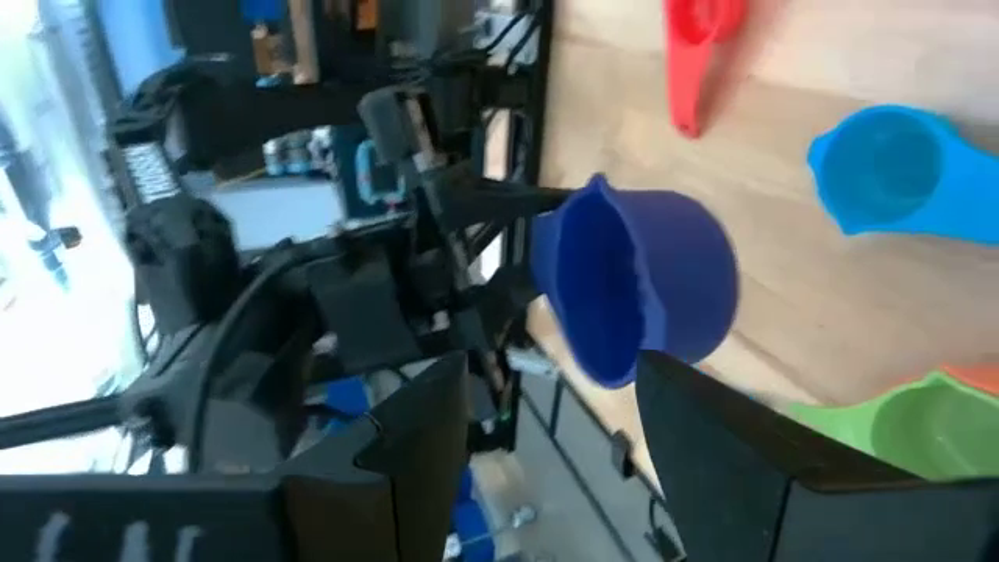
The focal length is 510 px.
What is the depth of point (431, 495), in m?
0.075
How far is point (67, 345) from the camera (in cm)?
375.6
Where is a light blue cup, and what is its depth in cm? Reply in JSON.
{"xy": [890, 172], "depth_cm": 28.2}
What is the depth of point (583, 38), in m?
0.544
